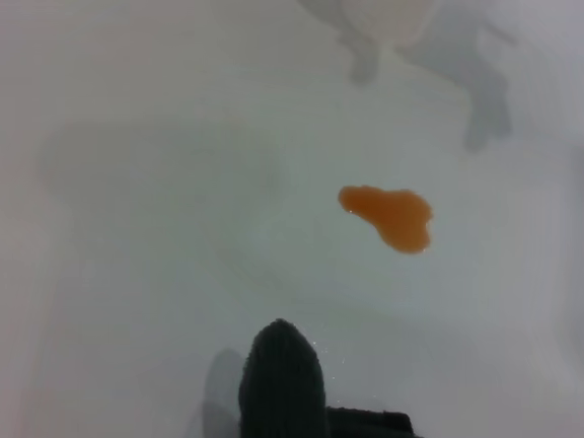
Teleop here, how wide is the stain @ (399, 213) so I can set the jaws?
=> 1.6 in
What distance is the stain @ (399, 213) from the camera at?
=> 11.6 in
